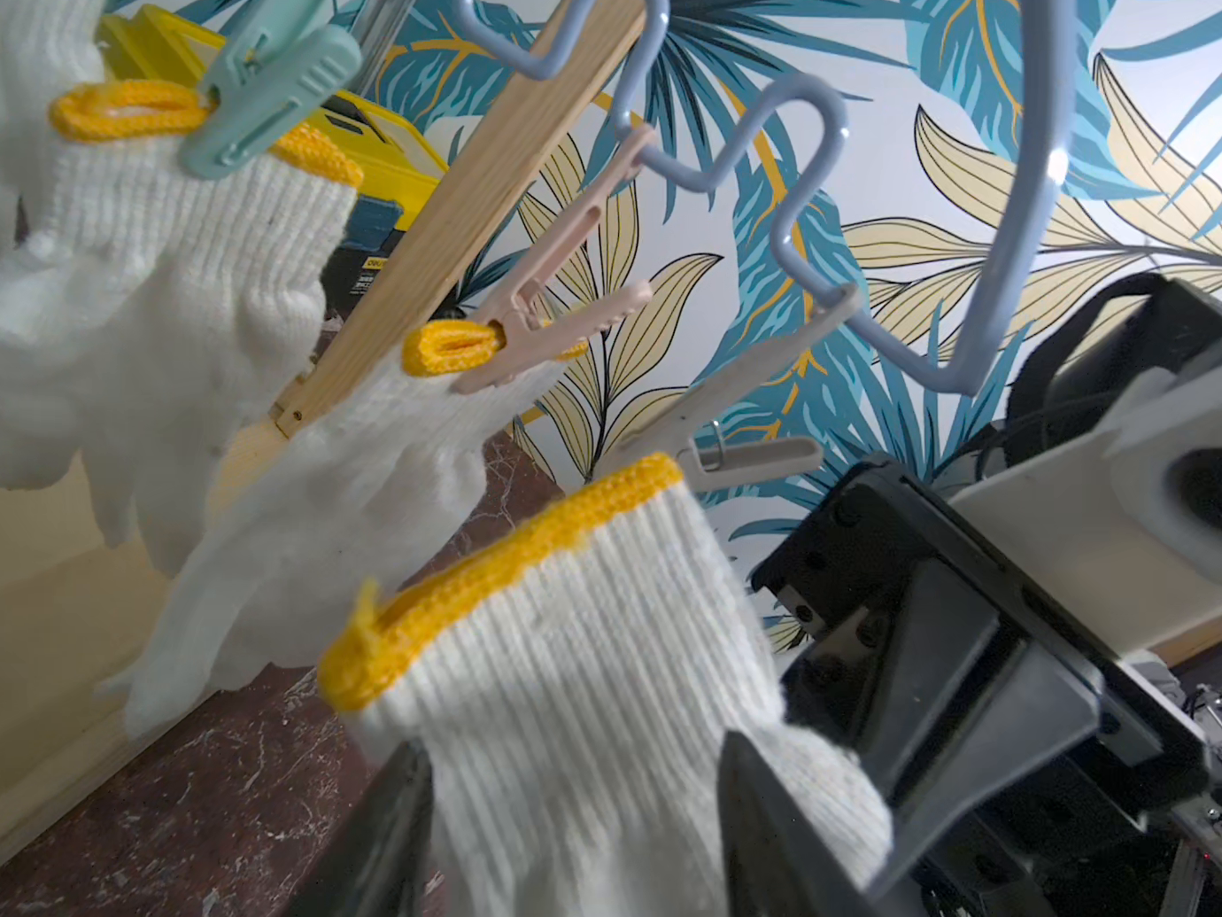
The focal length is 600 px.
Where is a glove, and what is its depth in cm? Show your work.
Pixel: (568, 666)
Opposite edges: (436, 827), (770, 663)
Span in the image = sqrt((770 - 436)^2 + (827 - 663)^2) = 372 px
True span ≈ 6.1 cm
Depth = focal length * true span / span in the image = 600 * 6.1 / 372 = 9.8 cm
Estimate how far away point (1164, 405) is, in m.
0.116
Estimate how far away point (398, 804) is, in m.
0.079
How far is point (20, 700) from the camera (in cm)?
29.0
